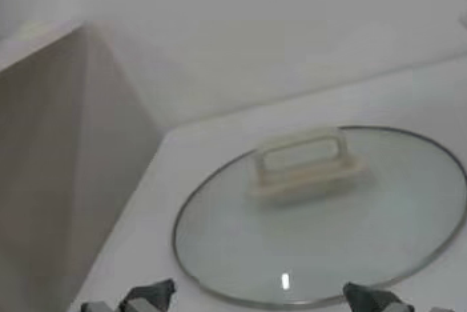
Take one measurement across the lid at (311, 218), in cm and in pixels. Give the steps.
True span: about 26.8 cm
Edge pixels: (178, 258), (464, 172)
Span in pixels = sqrt((464 - 178)^2 + (258 - 172)^2) = 299 px
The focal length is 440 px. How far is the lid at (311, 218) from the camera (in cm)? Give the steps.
Distance = focal length * true span / span in pixels = 440 * 26.8 / 299 = 39.4 cm
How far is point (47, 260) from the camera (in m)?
0.888
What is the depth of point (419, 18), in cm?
59.6
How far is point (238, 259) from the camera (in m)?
0.372
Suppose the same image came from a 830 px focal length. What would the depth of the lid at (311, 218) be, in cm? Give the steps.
Distance = focal length * true span / span in pixels = 830 * 26.8 / 299 = 74.4 cm
